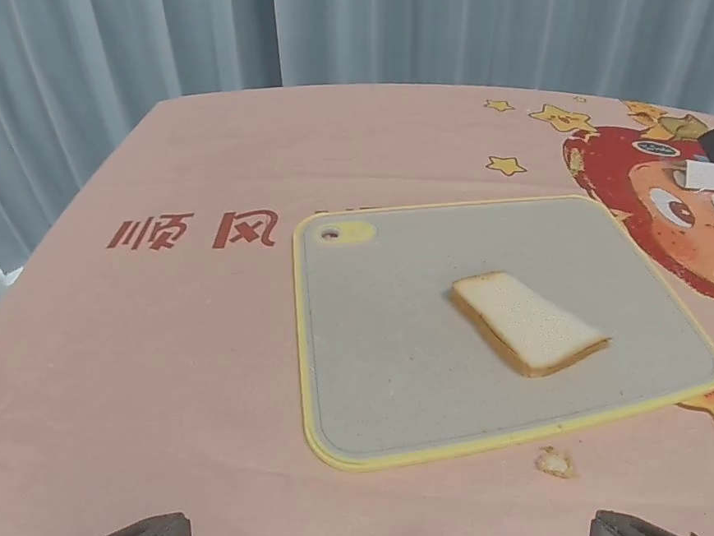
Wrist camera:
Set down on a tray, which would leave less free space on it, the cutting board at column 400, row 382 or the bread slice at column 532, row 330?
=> the cutting board
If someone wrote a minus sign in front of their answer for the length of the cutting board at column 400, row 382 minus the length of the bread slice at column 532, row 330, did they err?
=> yes
